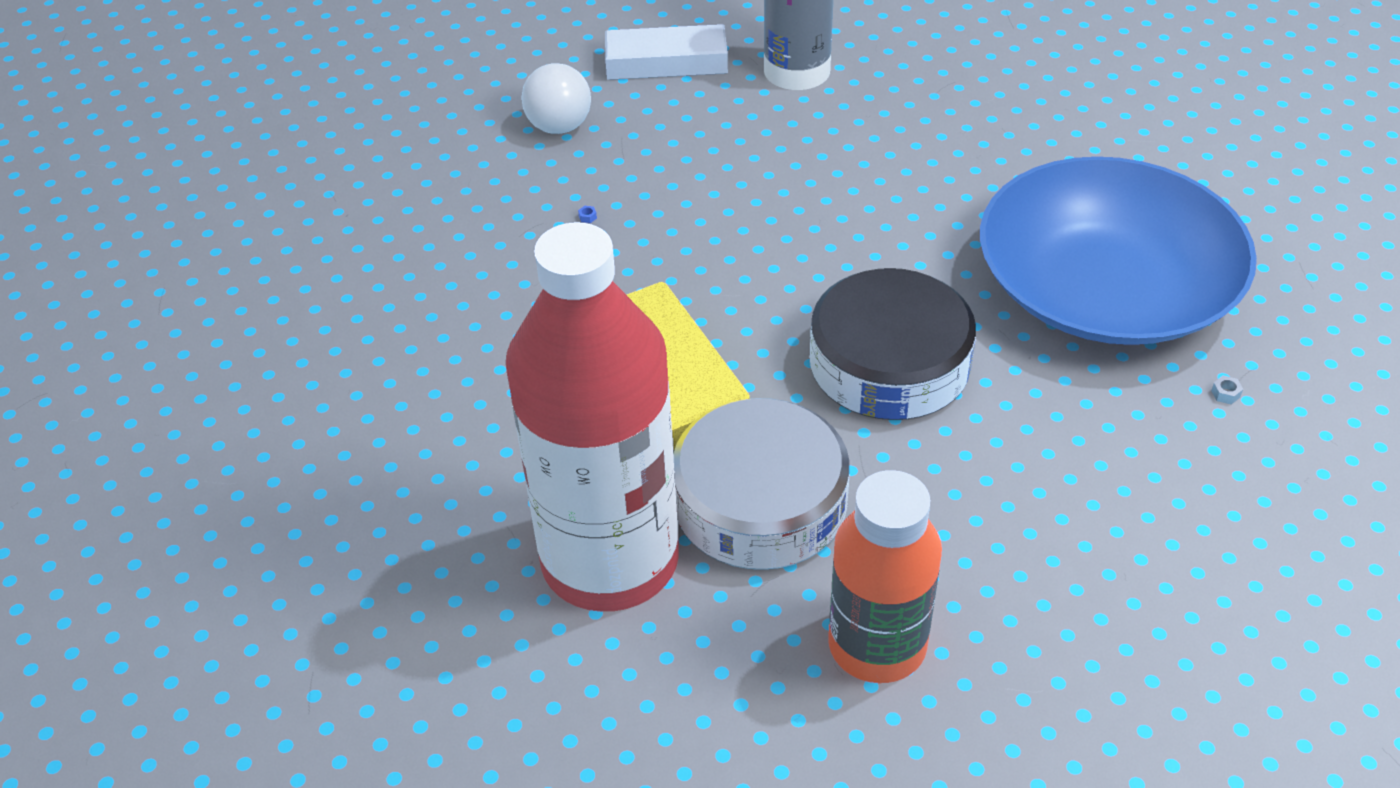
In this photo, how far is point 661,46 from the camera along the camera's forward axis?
98.1 cm

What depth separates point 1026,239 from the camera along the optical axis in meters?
0.859

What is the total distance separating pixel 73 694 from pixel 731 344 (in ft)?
1.206

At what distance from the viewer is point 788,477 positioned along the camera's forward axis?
28.12 inches

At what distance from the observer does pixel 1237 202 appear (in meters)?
0.891

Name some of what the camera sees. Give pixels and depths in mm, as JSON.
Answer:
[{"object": "bowl", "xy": [1117, 249], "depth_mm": 860}, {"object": "can", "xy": [892, 343], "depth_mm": 772}]

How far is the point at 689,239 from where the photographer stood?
882mm

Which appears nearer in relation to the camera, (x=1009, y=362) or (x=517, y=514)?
(x=517, y=514)

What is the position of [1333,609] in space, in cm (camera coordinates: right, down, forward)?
(29.1, 9.9, 69.8)

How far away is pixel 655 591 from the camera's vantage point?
71.1 centimetres

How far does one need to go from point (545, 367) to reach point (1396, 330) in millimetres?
486

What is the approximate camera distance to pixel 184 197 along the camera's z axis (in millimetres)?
920

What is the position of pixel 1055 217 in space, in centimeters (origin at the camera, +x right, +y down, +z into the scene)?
(20.4, -10.1, 87.0)

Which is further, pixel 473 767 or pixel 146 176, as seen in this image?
pixel 146 176

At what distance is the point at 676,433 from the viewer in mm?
755

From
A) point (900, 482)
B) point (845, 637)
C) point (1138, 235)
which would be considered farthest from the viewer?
point (1138, 235)

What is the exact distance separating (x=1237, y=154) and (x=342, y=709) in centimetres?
61.4

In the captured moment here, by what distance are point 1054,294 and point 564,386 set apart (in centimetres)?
34.6
